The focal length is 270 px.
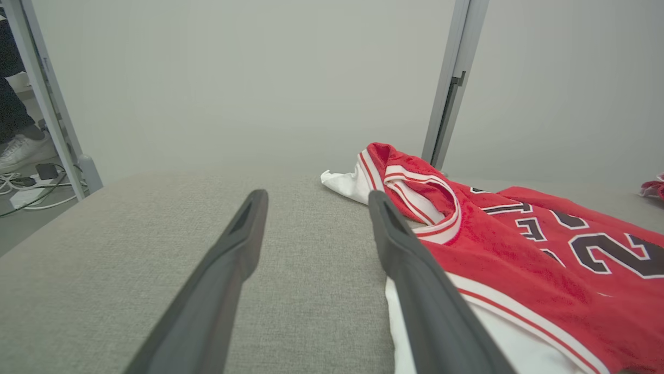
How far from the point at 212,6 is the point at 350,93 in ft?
1.210

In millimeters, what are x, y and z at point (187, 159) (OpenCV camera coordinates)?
(-420, -82, 762)

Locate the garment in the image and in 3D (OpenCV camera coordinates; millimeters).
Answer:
(522,248), at (177, 57, 248)

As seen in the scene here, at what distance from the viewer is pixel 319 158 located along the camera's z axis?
750mm

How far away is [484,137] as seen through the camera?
71.3 cm

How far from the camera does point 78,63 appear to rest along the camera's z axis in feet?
2.085

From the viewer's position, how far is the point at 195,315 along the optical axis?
6.0 cm

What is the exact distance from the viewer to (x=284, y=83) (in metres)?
0.652

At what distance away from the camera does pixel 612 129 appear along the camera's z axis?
68.9cm

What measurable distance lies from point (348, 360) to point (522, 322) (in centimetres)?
12.8

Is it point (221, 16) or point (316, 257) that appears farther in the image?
point (221, 16)

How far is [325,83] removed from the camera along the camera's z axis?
25.57 inches

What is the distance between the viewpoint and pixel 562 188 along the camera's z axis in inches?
17.31

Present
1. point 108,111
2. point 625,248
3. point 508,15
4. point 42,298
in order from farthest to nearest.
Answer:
point 108,111, point 508,15, point 625,248, point 42,298

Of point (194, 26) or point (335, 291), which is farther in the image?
point (194, 26)

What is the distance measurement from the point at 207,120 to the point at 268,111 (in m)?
0.171

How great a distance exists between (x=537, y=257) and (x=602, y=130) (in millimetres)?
744

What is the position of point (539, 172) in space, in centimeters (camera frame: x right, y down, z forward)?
(59.6, -4.3, 76.0)
